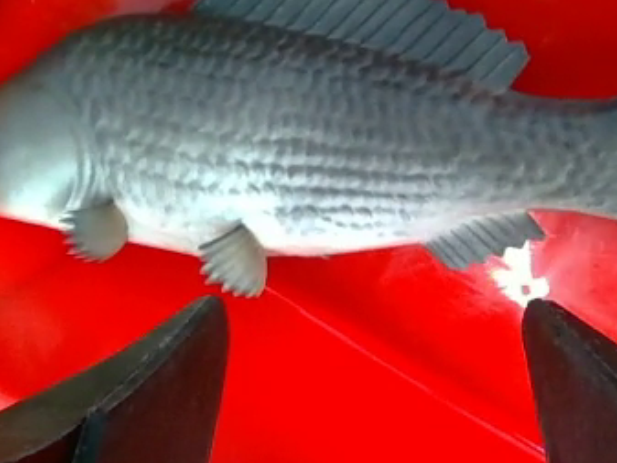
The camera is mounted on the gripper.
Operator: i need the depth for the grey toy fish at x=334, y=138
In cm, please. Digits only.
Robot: 15.6
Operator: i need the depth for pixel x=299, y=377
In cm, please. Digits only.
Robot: 19.5
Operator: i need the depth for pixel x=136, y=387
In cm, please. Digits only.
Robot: 9.9
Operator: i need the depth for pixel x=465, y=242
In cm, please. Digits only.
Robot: 16.0
